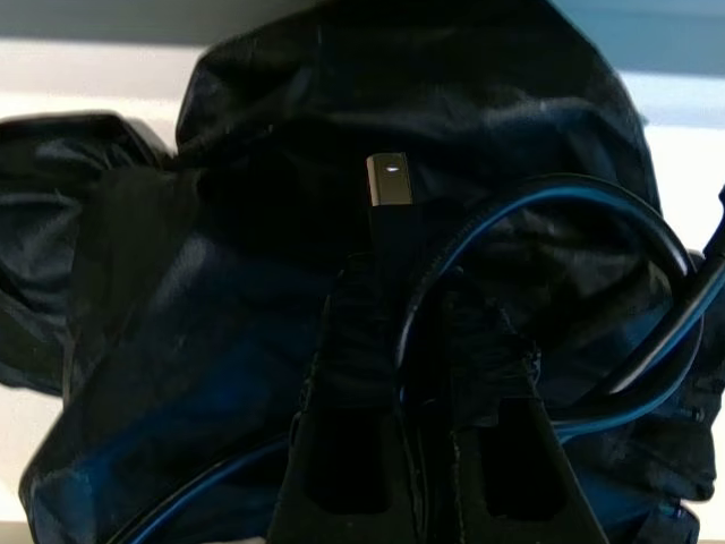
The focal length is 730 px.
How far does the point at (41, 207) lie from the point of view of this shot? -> 16.7 cm
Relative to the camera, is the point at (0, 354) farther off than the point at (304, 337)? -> Yes
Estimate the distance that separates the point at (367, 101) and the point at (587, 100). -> 4.1 cm
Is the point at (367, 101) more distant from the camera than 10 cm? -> Yes
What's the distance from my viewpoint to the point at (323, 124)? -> 14.3 cm
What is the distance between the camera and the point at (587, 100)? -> 14.0 cm
